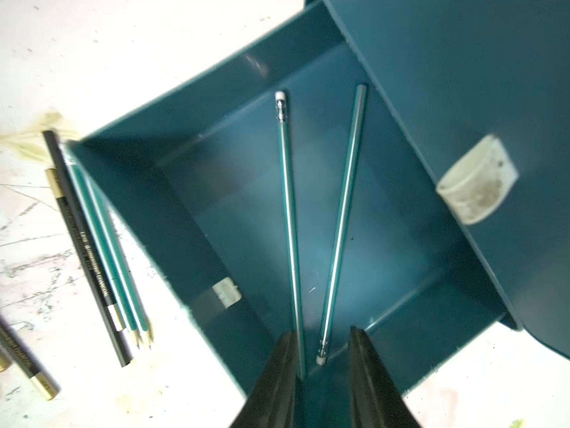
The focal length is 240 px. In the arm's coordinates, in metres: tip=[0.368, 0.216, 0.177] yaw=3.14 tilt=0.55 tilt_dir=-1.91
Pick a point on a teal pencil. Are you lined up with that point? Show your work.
Teal pencil: pixel (104, 221)
Where the gripper would land: (298, 285)
Gap right in the picture ≈ -0.168 m
Gap up in the picture ≈ 0.042 m
Picture right, in the arm's axes = (cos(yaw), sin(yaw)) = (cos(3.14), sin(3.14)) = (-1.000, 0.002)
Picture up, in the arm's axes = (-sin(yaw), cos(yaw)) = (-0.002, -1.000)
Move = gap right × picture right + gap up × picture up = -0.168 × (-1.000, 0.002) + 0.042 × (-0.002, -1.000) = (0.168, -0.042) m
Target = tip + move = (0.368, 0.216) + (0.168, -0.042) = (0.536, 0.174) m
Length of the move = √(0.168² + (-0.042)²) = 0.173 m
Lined up (within 0.02 m)? 0.173 ≥ 0.02, so no
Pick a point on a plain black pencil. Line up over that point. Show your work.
Plain black pencil: pixel (58, 175)
Where the gripper would land: (298, 285)
Gap right in the picture ≈ -0.204 m
Gap up in the picture ≈ 0.079 m
Picture right, in the arm's axes = (cos(yaw), sin(yaw)) = (cos(3.14), sin(3.14)) = (-1.000, 0.002)
Picture up, in the arm's axes = (-sin(yaw), cos(yaw)) = (-0.002, -1.000)
Move = gap right × picture right + gap up × picture up = -0.204 × (-1.000, 0.002) + 0.079 × (-0.002, -1.000) = (0.204, -0.079) m
Target = tip + move = (0.368, 0.216) + (0.204, -0.079) = (0.572, 0.137) m
Length of the move = √(0.204² + (-0.079)²) = 0.219 m
Lined up already (within 0.02 m)? 0.219 ≥ 0.02, so no
